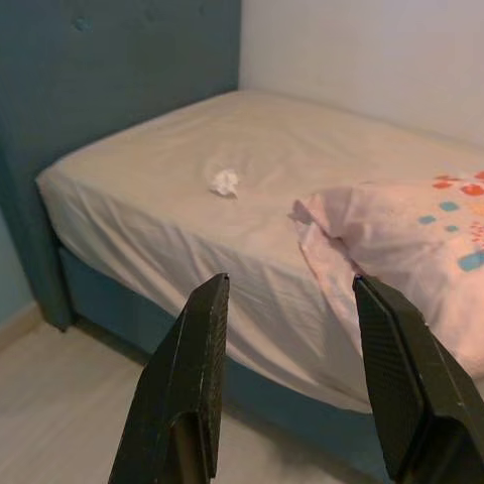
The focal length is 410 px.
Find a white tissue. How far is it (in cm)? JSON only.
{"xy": [224, 184], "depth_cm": 80.1}
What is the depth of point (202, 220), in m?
0.71
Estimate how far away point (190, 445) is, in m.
0.07
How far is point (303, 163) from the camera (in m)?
0.96
